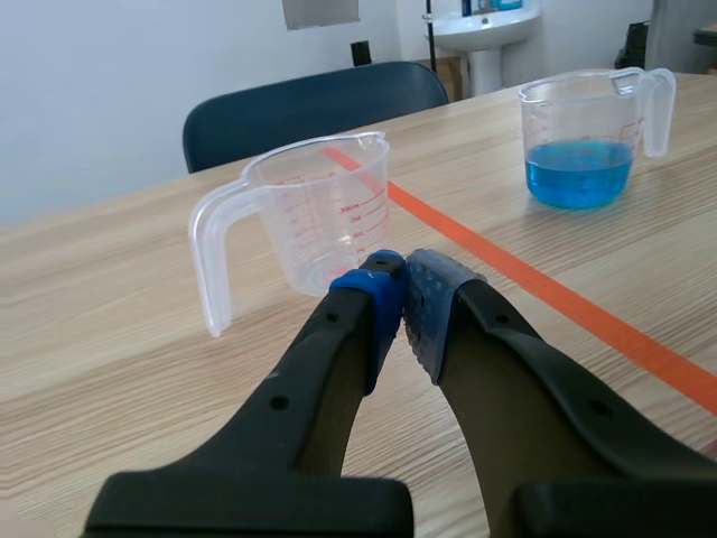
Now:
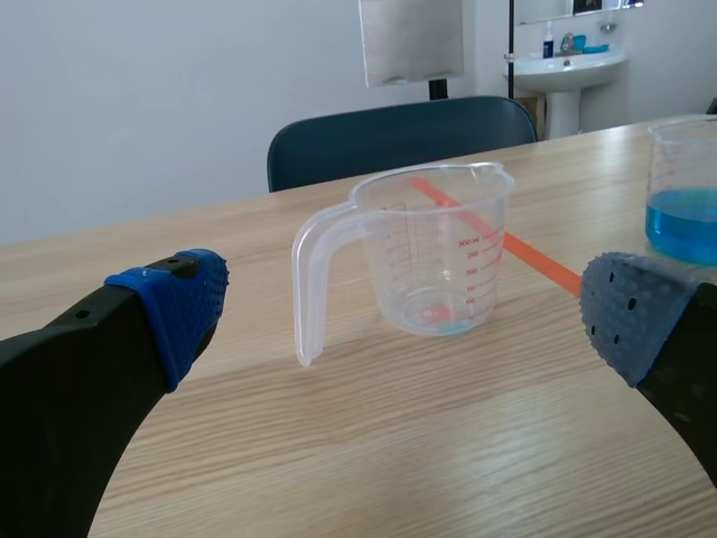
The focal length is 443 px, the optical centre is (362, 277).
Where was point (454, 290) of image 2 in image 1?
[345, 253]
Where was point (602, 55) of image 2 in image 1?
[516, 12]
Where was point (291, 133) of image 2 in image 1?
[206, 111]
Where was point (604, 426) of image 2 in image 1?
hidden
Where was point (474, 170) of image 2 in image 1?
[361, 140]
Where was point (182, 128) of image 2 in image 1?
[93, 111]
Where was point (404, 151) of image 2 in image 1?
[322, 122]
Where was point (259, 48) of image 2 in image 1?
[167, 20]
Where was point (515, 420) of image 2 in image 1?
[401, 361]
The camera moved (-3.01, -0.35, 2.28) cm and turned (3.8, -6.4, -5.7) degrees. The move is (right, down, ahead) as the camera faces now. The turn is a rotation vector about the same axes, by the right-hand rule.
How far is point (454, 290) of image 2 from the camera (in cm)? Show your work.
In image 1: (345, 253)
Lens distortion: small
Without the rotation = (345, 253) rotated by (-3.8, 6.4, 5.7) degrees = (395, 283)
Parallax in x = 395 - 454 = -59 px
Pixels from centre = 395 - 362 = 33 px
Depth = (focal length * move right - pixels from centre * move ahead) / parallax = (443 * (-3.01) - 33 * 2.28) / (-59) = (-1333.43 - 75.24) / (-59) = -1408.67 / (-59) = 23.9 cm
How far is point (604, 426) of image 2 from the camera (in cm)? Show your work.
In image 1: hidden, so can't triangulate
Estimated depth: about 19.3 cm
